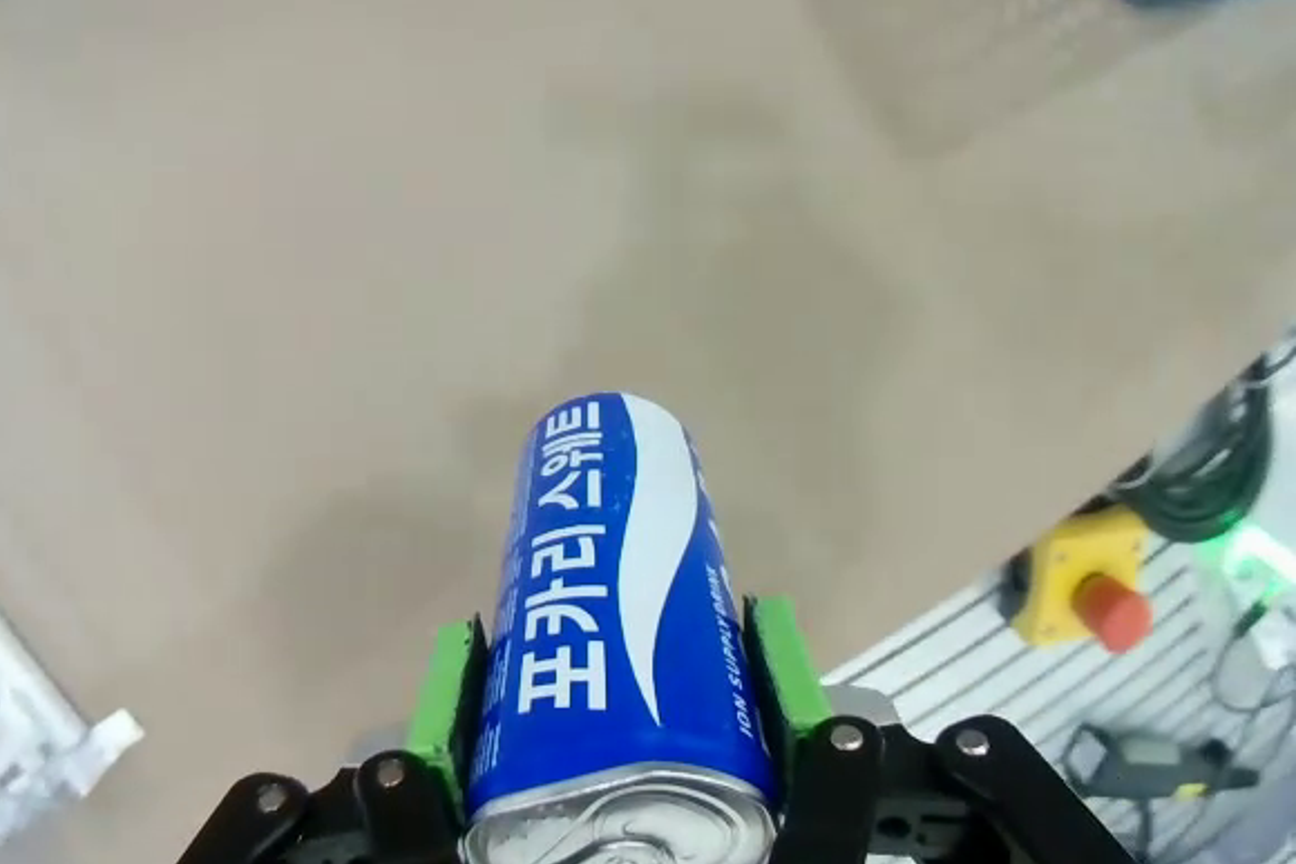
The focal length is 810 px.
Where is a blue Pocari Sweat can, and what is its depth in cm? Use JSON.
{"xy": [622, 778], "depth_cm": 10.0}
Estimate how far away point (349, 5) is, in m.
0.264
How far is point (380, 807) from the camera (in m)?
0.094
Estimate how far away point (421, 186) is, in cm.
28.1
